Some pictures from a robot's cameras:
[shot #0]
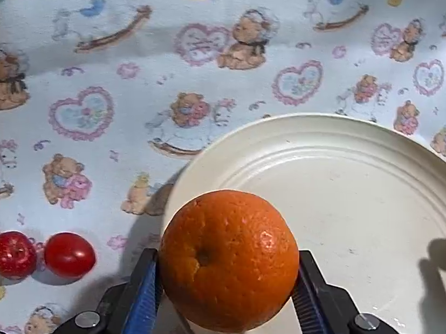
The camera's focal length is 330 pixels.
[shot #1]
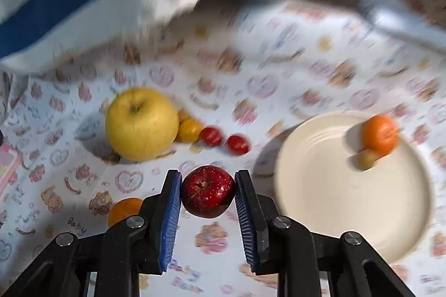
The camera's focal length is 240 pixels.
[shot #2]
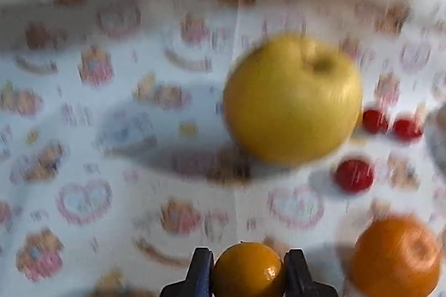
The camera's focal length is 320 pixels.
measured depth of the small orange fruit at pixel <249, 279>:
10 centimetres
